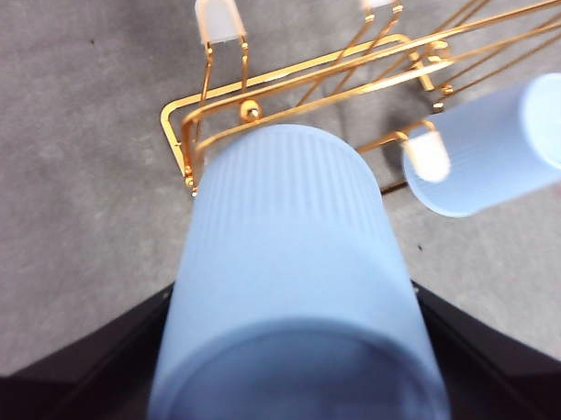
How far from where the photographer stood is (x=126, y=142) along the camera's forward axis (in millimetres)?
326

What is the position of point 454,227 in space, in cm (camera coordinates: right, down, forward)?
(15.8, 1.6, 37.5)

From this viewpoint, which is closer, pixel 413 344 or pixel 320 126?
pixel 413 344

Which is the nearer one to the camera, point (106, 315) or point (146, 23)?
point (106, 315)

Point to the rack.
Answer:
[267, 81]

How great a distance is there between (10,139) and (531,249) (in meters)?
0.448

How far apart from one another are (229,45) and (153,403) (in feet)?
1.067

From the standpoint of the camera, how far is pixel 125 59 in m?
0.332

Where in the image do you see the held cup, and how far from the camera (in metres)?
[294,292], 0.076 metres

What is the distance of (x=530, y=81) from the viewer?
232 millimetres

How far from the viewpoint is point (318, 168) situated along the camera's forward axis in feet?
0.358

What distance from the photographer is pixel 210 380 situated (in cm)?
7.4

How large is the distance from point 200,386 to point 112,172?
27.9 centimetres

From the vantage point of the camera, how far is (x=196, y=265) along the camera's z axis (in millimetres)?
93

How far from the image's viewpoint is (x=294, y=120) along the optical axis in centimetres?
35.7

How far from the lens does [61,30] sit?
1.065 feet

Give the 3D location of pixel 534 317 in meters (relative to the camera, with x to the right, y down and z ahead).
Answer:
(0.235, 0.100, 0.381)

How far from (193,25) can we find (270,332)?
0.331m

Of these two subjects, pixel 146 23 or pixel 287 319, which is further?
pixel 146 23
